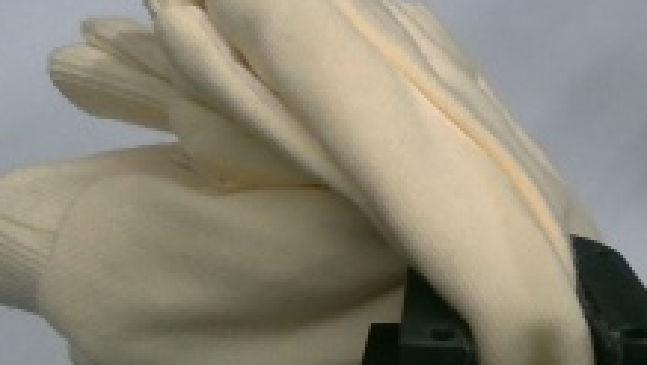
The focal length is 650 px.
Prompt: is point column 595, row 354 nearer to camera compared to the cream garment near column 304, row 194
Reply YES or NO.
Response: YES.

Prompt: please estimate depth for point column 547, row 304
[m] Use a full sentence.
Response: The distance between the lens and point column 547, row 304 is 0.079 meters.

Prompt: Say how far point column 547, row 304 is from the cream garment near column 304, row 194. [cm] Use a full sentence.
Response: distance from point column 547, row 304 to the cream garment near column 304, row 194 is roughly 4.1 centimeters

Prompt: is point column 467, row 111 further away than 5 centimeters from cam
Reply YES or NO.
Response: YES.

